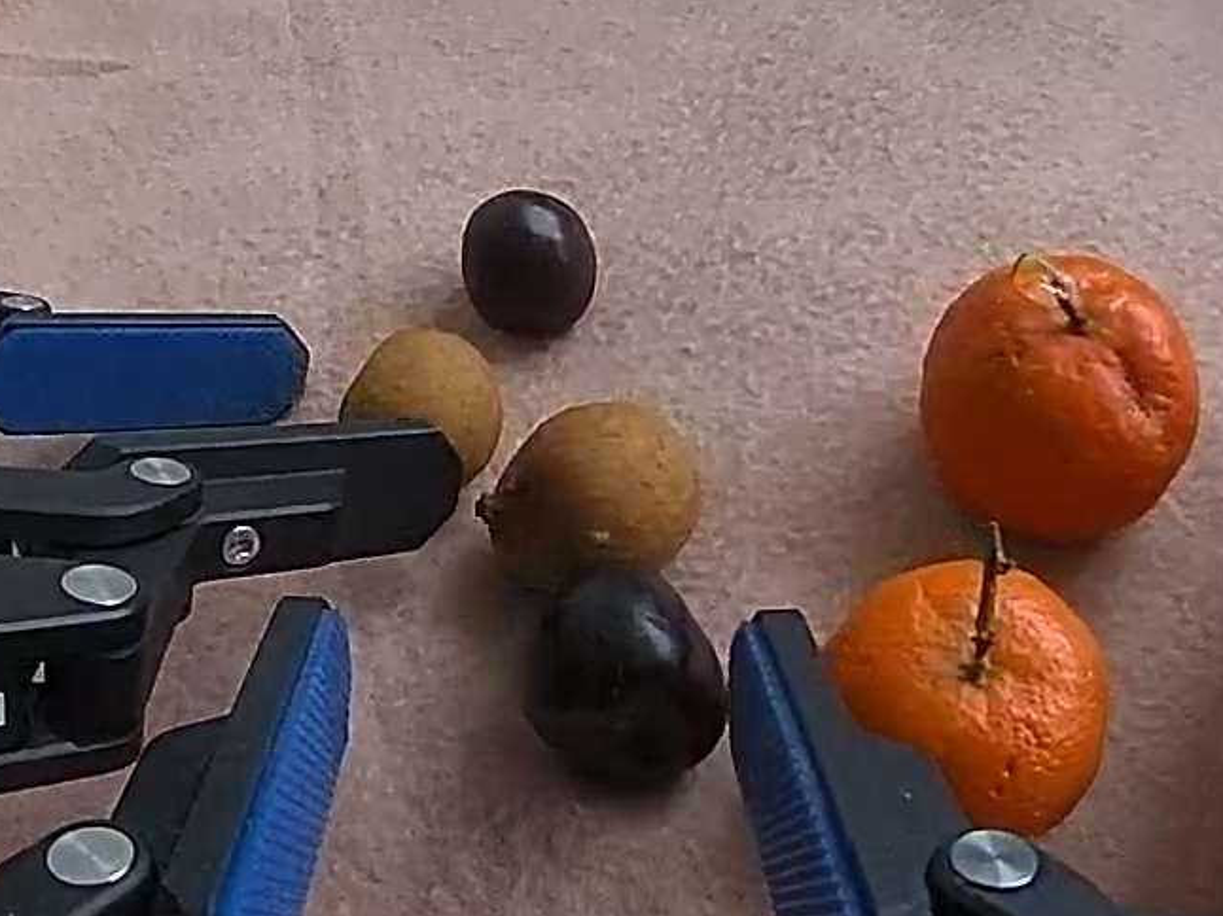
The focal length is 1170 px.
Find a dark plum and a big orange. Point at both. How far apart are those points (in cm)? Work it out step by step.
Dark plum: at (523, 252), depth ≈ 19.2 cm
Big orange: at (1061, 388), depth ≈ 14.2 cm
Difference across the image ≈ 7.3 cm
Depth difference = 19.2 - 14.2 = 5.0 cm
Distance = √(difference across the image² + depth difference²) = √(7.3² + 5.0²) = 8.8 cm
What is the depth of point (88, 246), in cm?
22.9
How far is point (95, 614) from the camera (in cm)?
9.3
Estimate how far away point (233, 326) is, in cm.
18.2
